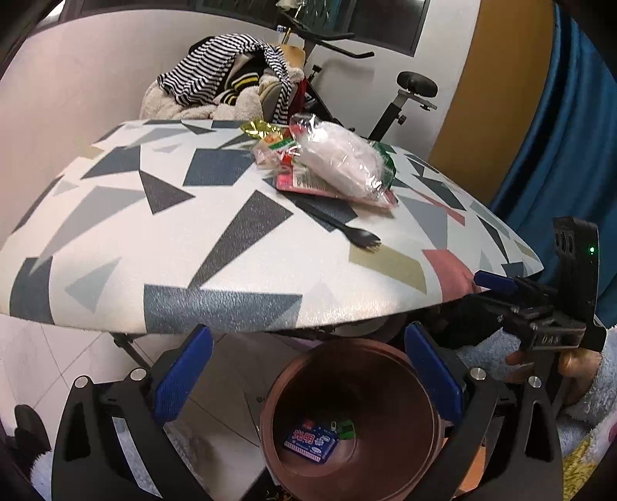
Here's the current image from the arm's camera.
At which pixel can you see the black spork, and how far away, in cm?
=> column 357, row 237, 24 cm
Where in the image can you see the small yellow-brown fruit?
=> The camera can't see the small yellow-brown fruit from here.
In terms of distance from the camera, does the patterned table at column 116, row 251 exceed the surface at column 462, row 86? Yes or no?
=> No.
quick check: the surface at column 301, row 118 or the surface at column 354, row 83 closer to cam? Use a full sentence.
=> Comparing how far the surface at column 301, row 118 and the surface at column 354, row 83 are from the camera, the nearer is the surface at column 301, row 118.
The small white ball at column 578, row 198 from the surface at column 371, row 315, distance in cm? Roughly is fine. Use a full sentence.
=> The camera can't see the small white ball from here.
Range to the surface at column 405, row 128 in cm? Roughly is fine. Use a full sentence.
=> The z-distance from the camera to the surface at column 405, row 128 is 116 cm.
